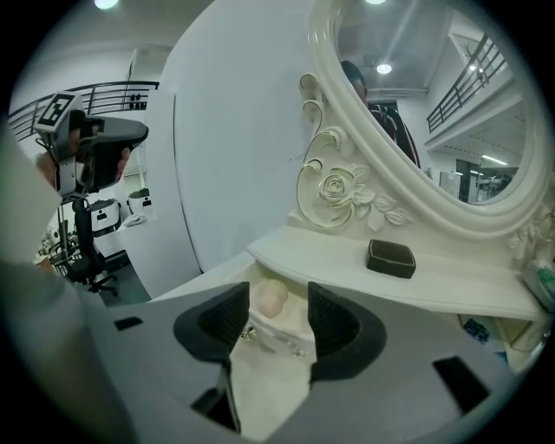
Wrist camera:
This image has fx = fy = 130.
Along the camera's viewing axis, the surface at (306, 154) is 9 inches out.
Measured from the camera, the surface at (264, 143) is 13 inches away.
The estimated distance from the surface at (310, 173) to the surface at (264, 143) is 7 inches.
